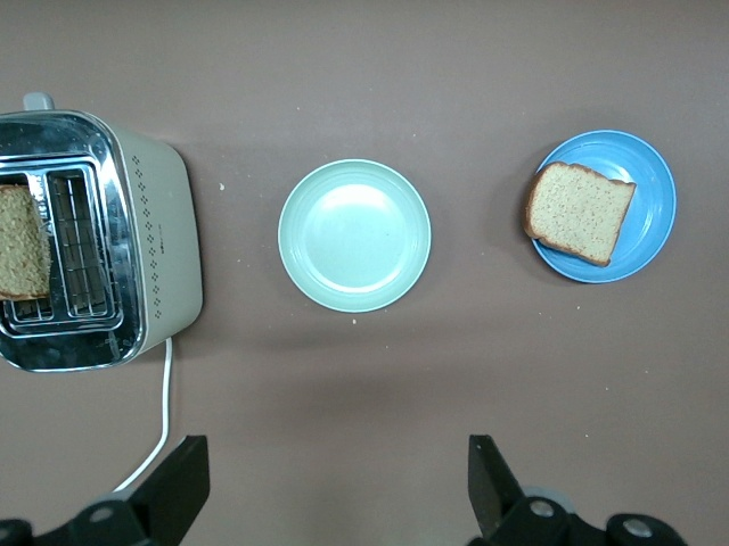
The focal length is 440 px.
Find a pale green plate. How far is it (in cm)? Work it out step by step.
Position in the image: (354, 234)
Opposite edges: (278, 236), (431, 236)
Apparent span = 431 - 278 = 153 px
True span ≈ 19.8 cm
Depth = focal length · true span / apparent span = 440 · 19.8 / 153 = 56.9 cm
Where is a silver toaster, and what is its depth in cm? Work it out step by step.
Position in the image: (158, 250)
Opposite edges: (101, 120), (101, 367)
Apparent span = 367 - 120 = 247 px
True span ≈ 23.8 cm
Depth = focal length · true span / apparent span = 440 · 23.8 / 247 = 42.4 cm
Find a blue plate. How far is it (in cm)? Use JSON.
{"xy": [652, 233], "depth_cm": 58.1}
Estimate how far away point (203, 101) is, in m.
0.568
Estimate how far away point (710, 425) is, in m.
0.637
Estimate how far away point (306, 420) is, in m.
0.629
